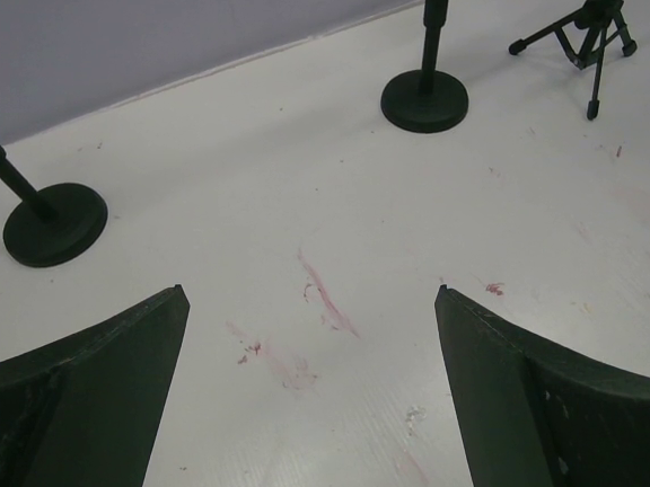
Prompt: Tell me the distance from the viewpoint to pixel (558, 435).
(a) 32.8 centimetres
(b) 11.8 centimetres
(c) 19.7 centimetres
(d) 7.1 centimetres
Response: d

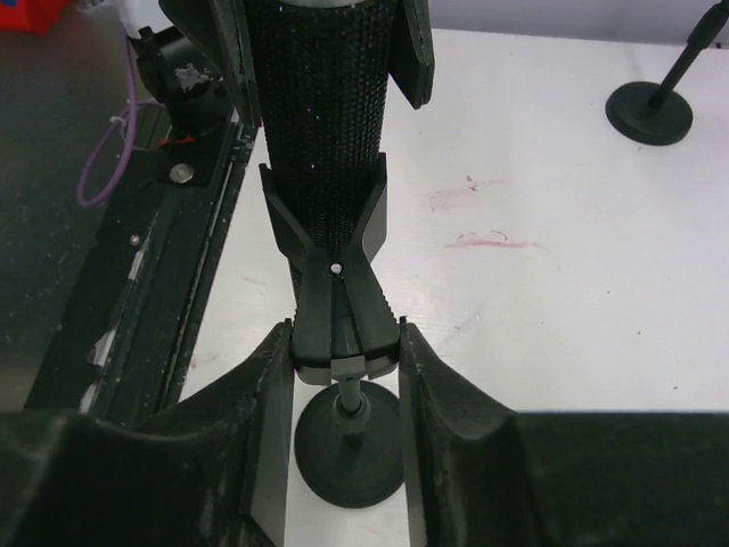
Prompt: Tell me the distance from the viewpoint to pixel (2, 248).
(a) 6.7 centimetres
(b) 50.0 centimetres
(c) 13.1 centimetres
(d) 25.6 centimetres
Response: b

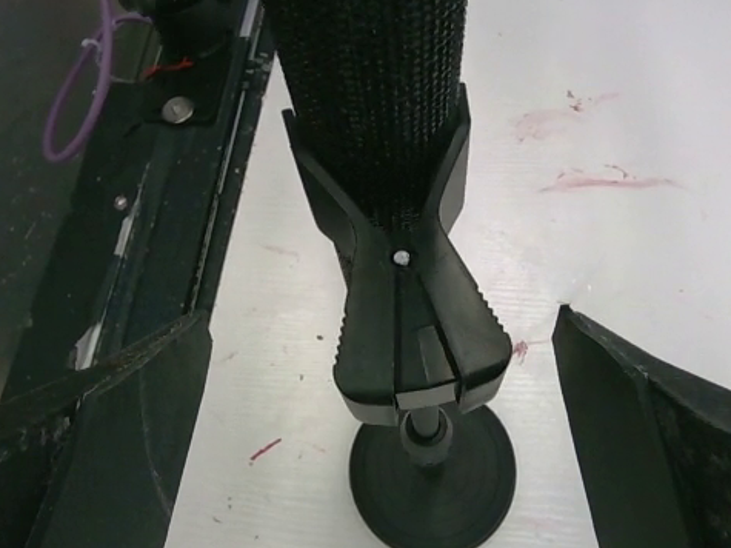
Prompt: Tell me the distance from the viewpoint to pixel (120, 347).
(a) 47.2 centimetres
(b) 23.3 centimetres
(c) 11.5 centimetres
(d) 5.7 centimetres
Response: a

